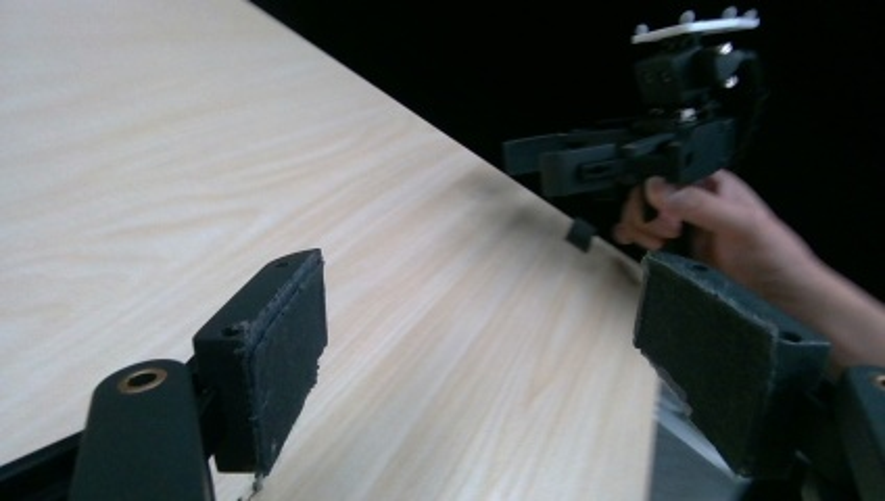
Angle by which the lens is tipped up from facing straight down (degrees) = 54
